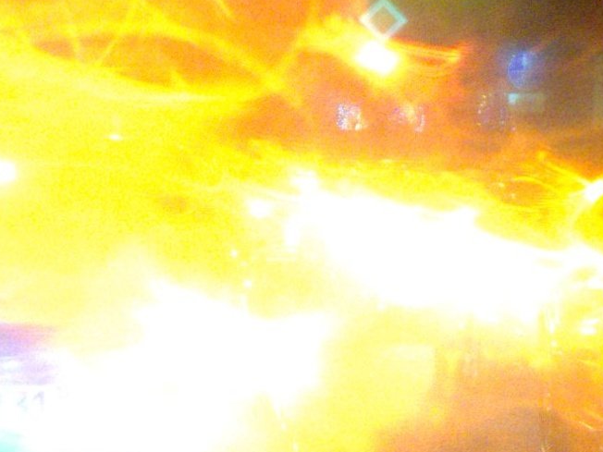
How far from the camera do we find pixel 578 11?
48.4 m

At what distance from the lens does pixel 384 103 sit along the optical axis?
52456mm

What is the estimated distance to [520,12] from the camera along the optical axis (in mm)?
52446

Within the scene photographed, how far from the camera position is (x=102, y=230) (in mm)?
7761

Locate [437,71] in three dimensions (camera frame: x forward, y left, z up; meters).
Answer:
(52.46, -2.25, 2.54)

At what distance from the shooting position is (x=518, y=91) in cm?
4852

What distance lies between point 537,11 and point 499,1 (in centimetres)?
395

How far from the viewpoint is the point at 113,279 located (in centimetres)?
769

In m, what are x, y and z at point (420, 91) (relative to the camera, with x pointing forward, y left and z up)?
(52.44, -1.96, 2.21)

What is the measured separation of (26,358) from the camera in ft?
25.3

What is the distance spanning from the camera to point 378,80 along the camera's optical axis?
52.5 meters

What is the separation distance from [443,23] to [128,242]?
44811 millimetres

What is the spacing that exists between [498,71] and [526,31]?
13.0ft

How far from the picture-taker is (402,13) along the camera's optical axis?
5234 cm

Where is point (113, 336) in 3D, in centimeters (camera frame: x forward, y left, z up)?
(773, 46, -27)
